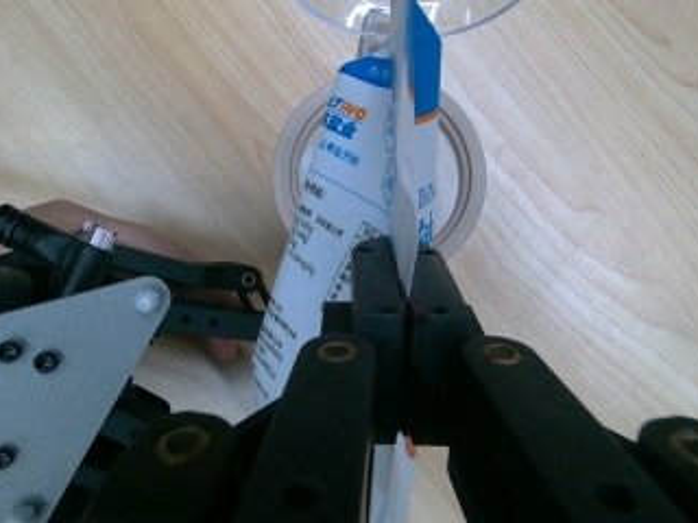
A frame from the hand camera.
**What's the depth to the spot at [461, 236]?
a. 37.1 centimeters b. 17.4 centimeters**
b

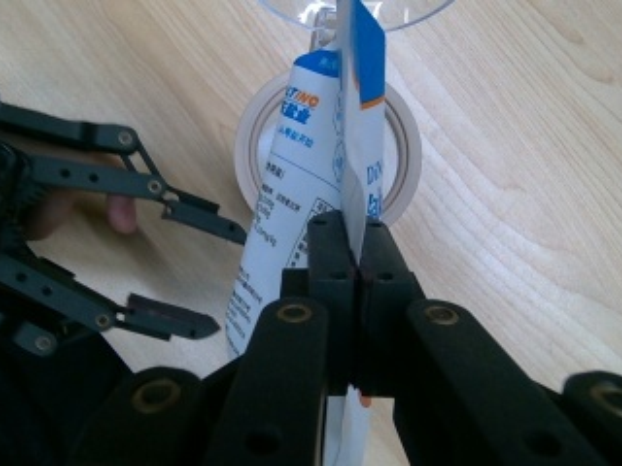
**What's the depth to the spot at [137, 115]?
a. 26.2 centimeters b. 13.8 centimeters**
a

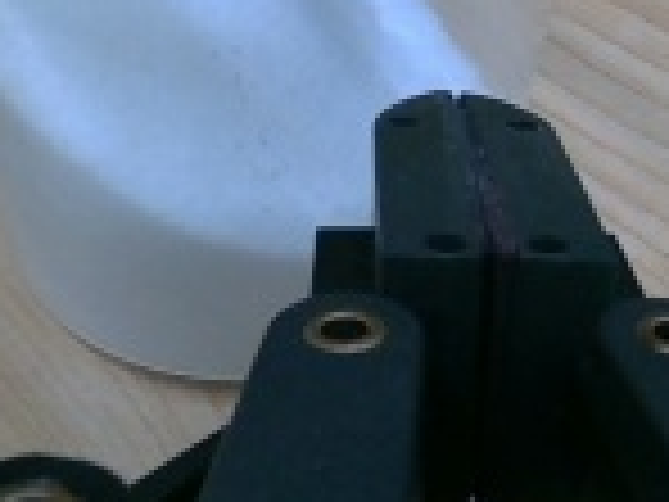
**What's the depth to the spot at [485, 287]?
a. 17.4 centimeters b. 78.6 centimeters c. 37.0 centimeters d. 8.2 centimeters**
d

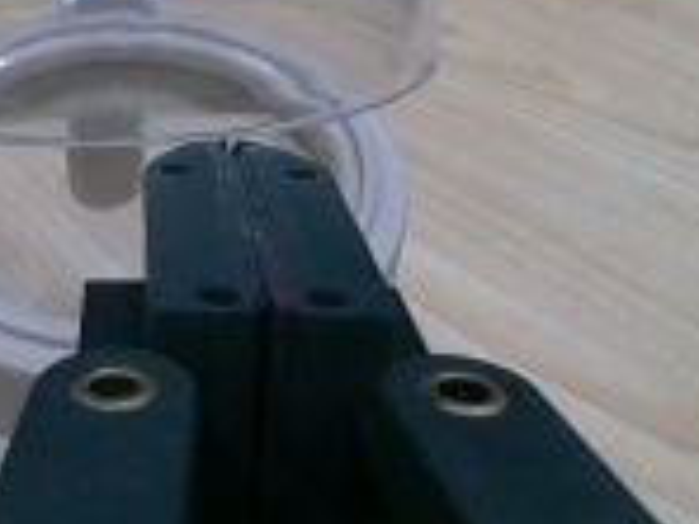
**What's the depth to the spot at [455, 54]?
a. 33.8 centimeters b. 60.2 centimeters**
a

